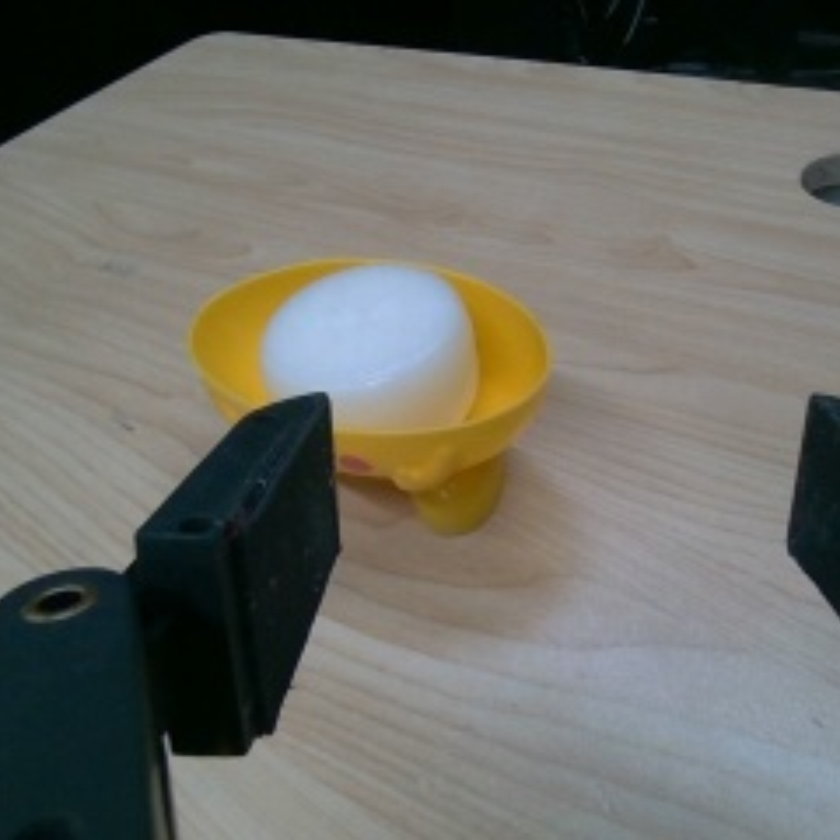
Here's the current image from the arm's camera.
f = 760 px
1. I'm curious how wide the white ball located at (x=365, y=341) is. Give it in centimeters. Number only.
6.4
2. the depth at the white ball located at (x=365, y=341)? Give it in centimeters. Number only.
22.0
